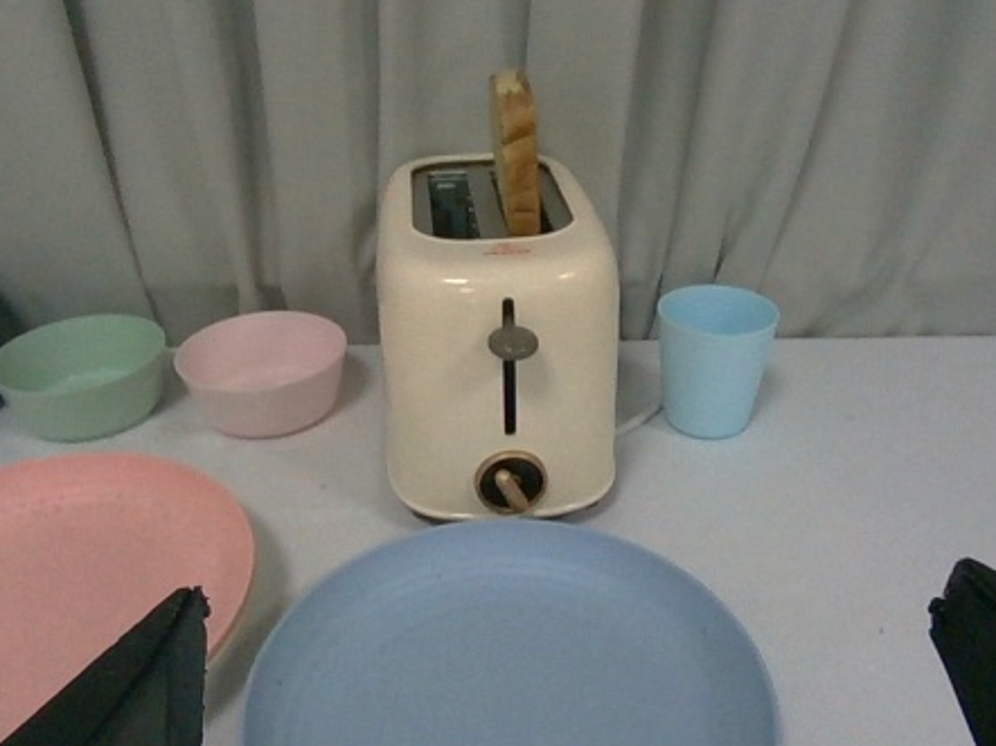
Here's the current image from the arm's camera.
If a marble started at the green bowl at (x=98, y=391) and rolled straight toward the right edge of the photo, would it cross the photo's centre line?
Yes

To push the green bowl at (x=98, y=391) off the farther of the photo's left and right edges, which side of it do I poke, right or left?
Left

